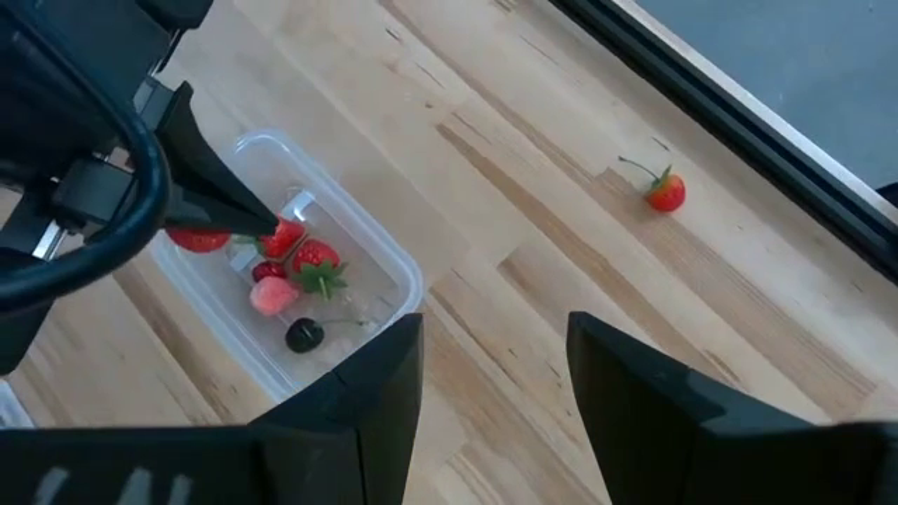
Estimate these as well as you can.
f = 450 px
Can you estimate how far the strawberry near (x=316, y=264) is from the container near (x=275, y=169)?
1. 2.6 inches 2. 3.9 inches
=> 2
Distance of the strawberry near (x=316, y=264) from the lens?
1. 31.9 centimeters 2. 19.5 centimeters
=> 1
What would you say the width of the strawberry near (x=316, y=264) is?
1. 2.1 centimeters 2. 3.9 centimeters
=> 2
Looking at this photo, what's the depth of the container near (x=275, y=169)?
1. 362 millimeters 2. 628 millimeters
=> 1
